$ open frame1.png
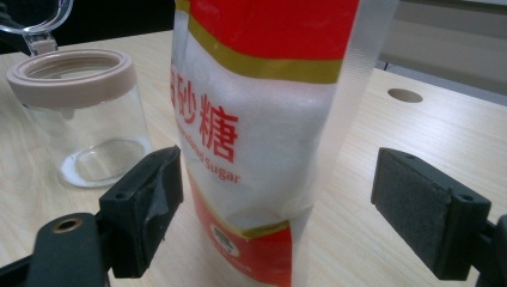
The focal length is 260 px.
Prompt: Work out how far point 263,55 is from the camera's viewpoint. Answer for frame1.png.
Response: around 0.077 m

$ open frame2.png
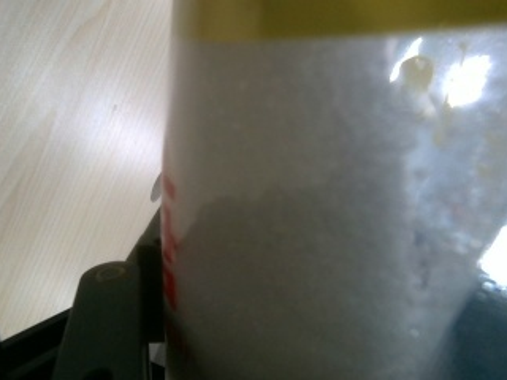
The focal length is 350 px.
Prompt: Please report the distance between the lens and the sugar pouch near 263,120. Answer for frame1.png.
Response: around 0.085 m

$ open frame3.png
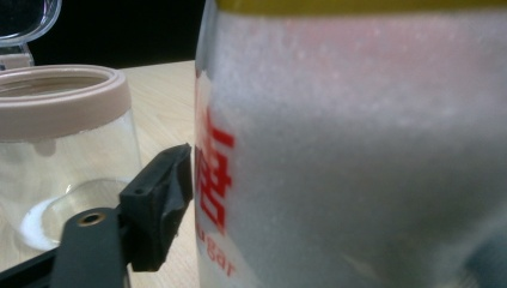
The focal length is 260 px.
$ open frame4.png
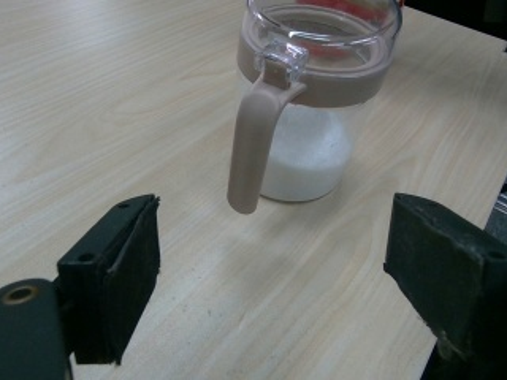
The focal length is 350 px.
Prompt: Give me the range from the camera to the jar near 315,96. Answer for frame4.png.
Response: around 0.160 m

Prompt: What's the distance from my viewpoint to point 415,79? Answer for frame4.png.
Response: around 0.349 m

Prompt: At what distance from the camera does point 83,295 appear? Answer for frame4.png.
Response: around 0.066 m

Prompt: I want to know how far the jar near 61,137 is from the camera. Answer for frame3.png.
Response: around 0.123 m

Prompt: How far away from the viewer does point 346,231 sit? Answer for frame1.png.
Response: around 0.189 m

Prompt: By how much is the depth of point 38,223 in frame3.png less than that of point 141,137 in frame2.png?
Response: 0.231 m

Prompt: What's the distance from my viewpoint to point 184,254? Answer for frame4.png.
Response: around 0.193 m

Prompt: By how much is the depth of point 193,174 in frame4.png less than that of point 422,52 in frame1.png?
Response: 0.899 m

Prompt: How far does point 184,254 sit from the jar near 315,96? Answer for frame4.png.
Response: around 0.110 m

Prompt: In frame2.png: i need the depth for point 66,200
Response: around 0.272 m

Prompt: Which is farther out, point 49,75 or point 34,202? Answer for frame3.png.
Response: point 49,75

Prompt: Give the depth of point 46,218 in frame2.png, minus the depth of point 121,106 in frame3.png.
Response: 0.113 m

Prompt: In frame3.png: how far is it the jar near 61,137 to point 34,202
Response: around 0.044 m

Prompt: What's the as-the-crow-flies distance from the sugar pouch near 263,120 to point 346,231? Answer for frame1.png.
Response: around 0.142 m

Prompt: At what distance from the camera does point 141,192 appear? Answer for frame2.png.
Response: around 0.430 m

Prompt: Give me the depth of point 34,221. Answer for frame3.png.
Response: around 0.142 m

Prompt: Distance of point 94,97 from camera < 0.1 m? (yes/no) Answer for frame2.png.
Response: no

